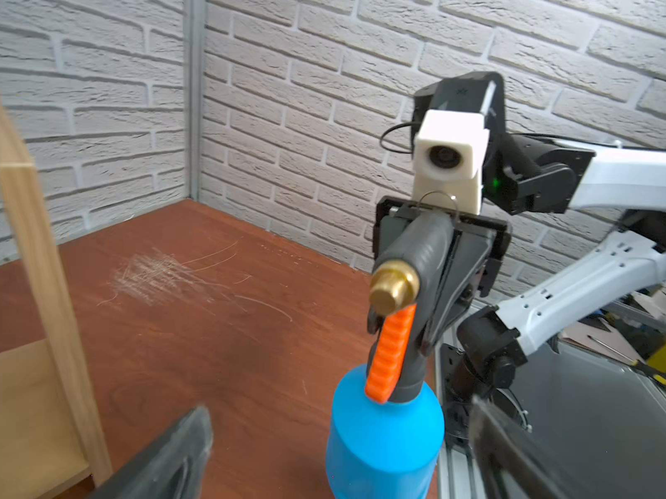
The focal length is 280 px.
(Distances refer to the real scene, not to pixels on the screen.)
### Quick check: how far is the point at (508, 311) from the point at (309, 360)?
306 mm

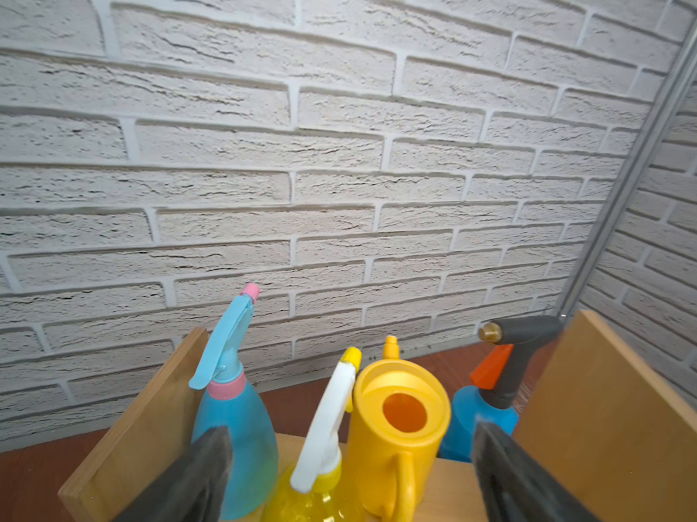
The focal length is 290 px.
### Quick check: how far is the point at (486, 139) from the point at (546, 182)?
185 mm

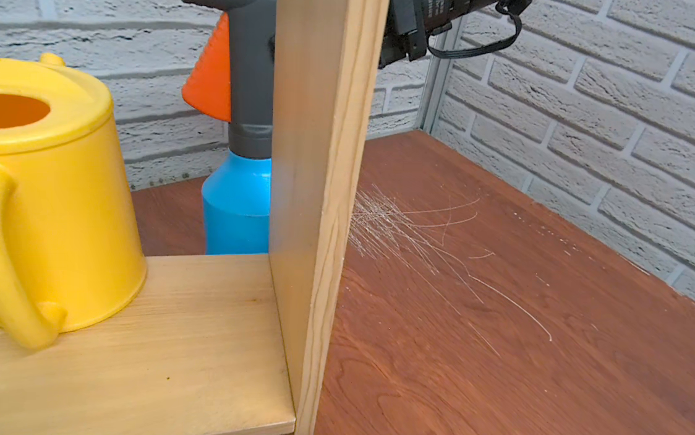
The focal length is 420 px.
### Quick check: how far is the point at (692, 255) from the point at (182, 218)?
677 mm

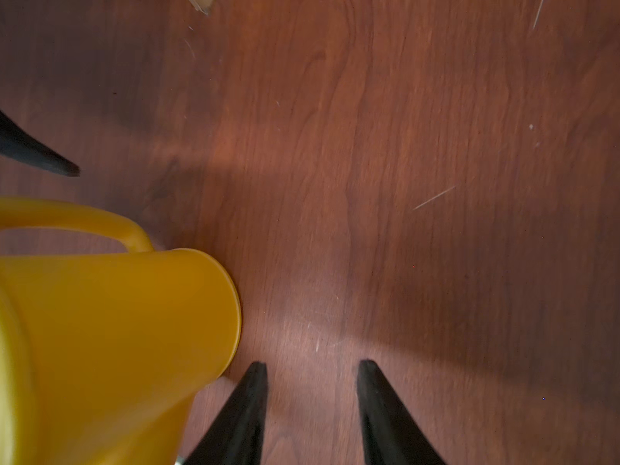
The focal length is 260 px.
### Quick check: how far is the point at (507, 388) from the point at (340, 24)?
233 mm

